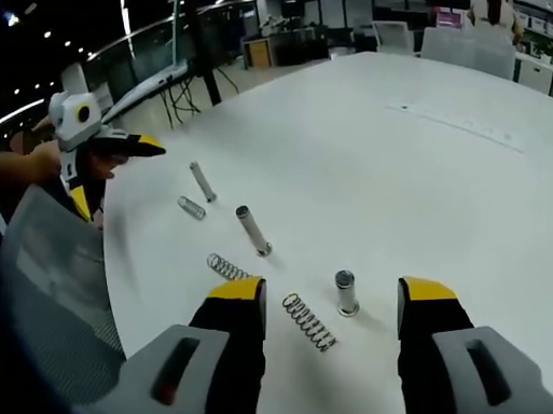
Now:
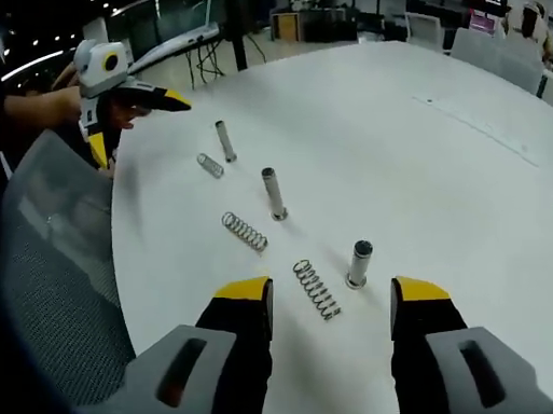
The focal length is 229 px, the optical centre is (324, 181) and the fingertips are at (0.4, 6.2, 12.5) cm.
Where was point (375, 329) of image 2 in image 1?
[374, 352]
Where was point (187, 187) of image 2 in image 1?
[171, 231]
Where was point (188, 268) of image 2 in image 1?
[181, 313]
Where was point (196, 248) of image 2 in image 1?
[187, 292]
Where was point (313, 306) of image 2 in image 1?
[307, 339]
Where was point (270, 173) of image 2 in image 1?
[244, 211]
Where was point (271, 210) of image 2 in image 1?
[254, 247]
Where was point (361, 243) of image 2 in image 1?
[342, 273]
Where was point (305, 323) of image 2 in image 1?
[302, 356]
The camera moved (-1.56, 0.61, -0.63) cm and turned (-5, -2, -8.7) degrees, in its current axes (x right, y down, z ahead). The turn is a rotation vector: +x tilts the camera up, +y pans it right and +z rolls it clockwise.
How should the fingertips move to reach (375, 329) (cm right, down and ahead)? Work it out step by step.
In image 1: (374, 352)
Lens distortion: too large to triangulate
Estimated depth: about 13.9 cm
Right of the camera: about 3.8 cm
Down from the camera: about 10.9 cm
From the fingertips = (right, down, depth) - fingertips = (3.8, 10.9, 13.9) - (0.4, 6.2, 12.5) = (3.4, 4.7, 1.4) cm
Would the fingertips close on that exact spot? no
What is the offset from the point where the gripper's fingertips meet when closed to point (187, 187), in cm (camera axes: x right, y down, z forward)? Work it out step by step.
In image 1: (171, 231)
Lens distortion: too large to triangulate
Estimated depth: about 25.4 cm
Right of the camera: about -17.5 cm
Down from the camera: about 0.7 cm
From the fingertips = (right, down, depth) - fingertips = (-17.5, 0.7, 25.4) - (0.4, 6.2, 12.5) = (-17.9, -5.5, 12.9) cm
Would the fingertips close on that exact spot? no
